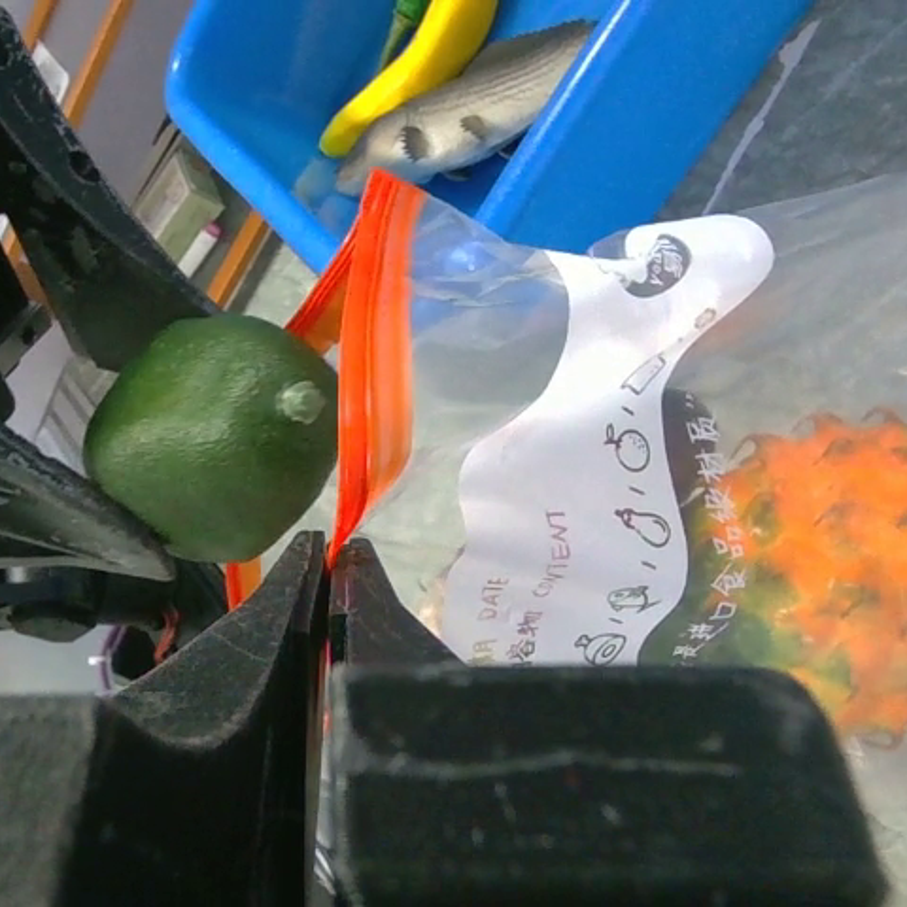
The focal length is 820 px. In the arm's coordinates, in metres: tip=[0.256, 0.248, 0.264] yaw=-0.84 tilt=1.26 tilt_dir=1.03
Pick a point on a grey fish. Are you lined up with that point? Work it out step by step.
Grey fish: at (465, 118)
Going straight down, the gripper lands at: (788, 619)
Offset right in the image ≈ -0.111 m
Offset up in the image ≈ 0.266 m
Image right, in the arm's axes = (cos(yaw), sin(yaw)) = (cos(-0.84), sin(-0.84)) = (0.667, -0.745)
Image up, in the arm's axes = (-sin(yaw), cos(yaw)) = (0.745, 0.667)
Move = offset right · image right + offset up · image up = -0.111 · (0.667, -0.745) + 0.266 · (0.745, 0.667) = (0.124, 0.260) m
Goal = tip + move = (0.256, 0.248) + (0.124, 0.260) = (0.380, 0.508) m
Length of the move = √(0.124² + 0.260²) = 0.288 m
Lined up (within 0.02 m)? 0.288 ≥ 0.02, so no
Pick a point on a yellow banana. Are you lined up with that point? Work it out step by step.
Yellow banana: at (403, 84)
Going straight down, the gripper lands at: (788, 619)
Offset right in the image ≈ -0.155 m
Offset up in the image ≈ 0.314 m
Image right, in the arm's axes = (cos(yaw), sin(yaw)) = (cos(-0.84), sin(-0.84)) = (0.667, -0.745)
Image up, in the arm's axes = (-sin(yaw), cos(yaw)) = (0.745, 0.667)
Move = offset right · image right + offset up · image up = -0.155 · (0.667, -0.745) + 0.314 · (0.745, 0.667) = (0.131, 0.325) m
Goal = tip + move = (0.256, 0.248) + (0.131, 0.325) = (0.387, 0.573) m
Length of the move = √(0.131² + 0.325²) = 0.350 m
Lined up (within 0.02 m)? 0.350 ≥ 0.02, so no
